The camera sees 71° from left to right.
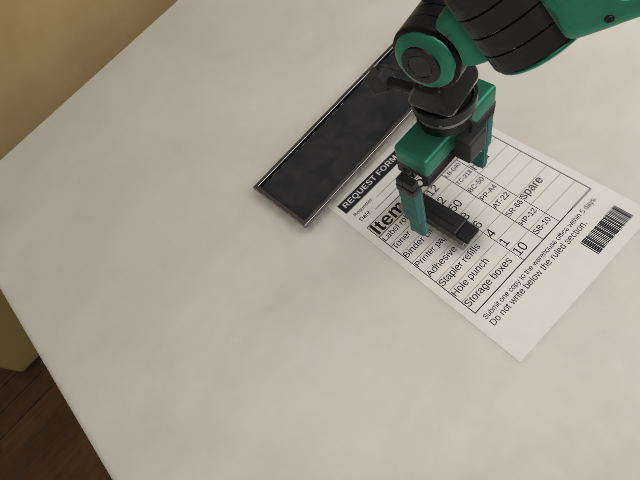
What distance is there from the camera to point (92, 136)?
43.18 inches

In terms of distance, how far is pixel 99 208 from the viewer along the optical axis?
0.98 meters

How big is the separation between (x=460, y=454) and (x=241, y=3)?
1.14 metres

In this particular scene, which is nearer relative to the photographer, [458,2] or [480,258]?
[458,2]

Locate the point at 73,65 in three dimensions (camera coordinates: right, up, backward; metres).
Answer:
(-0.713, 0.504, -1.293)

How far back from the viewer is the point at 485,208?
72.6 cm

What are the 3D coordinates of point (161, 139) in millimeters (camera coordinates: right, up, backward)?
(-362, 229, -1021)

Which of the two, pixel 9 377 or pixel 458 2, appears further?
pixel 9 377

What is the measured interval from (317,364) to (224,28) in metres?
0.89

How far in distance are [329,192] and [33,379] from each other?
5.193 ft

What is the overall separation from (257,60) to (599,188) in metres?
0.76

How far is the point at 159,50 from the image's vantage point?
117.8 cm

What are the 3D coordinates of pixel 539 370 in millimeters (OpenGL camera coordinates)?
(296, -176, -603)

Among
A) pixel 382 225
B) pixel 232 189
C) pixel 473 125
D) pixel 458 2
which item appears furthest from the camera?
pixel 232 189

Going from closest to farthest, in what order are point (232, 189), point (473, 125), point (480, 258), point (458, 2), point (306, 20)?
point (458, 2) < point (473, 125) < point (480, 258) < point (232, 189) < point (306, 20)

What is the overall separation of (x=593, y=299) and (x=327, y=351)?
15.24 inches

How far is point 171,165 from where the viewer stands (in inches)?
38.38

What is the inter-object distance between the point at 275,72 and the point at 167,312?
57.7 centimetres

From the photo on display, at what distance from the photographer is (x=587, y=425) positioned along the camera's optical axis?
56.1cm

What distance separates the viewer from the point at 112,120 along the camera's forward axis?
1.10 m

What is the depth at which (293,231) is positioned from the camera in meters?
0.81

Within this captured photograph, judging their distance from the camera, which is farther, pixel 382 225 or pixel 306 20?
pixel 306 20

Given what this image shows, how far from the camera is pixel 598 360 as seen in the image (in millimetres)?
589
